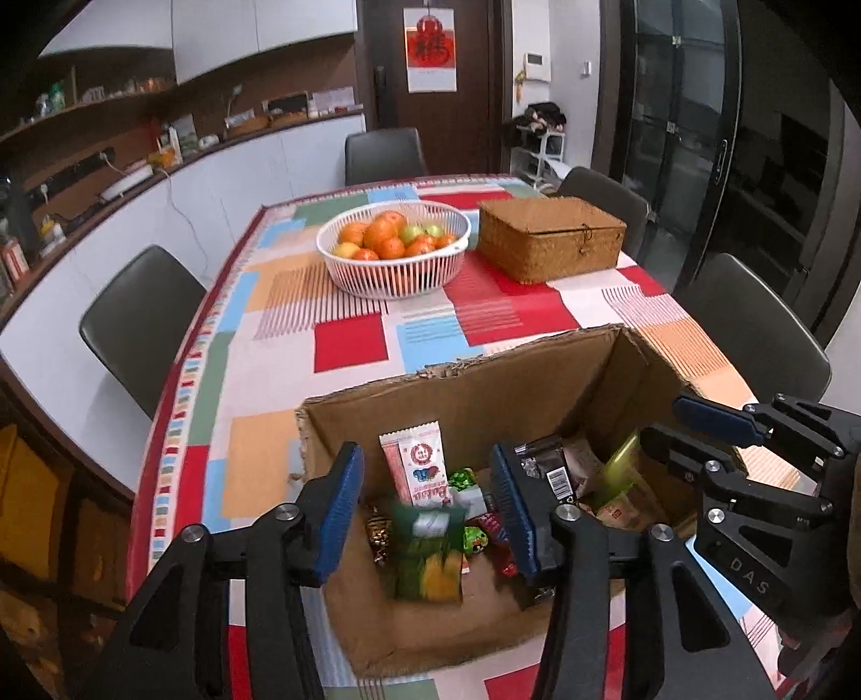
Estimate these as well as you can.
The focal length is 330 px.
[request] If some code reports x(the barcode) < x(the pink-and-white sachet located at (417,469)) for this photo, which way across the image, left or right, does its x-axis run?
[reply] left
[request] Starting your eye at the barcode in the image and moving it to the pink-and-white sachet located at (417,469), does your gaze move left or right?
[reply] left
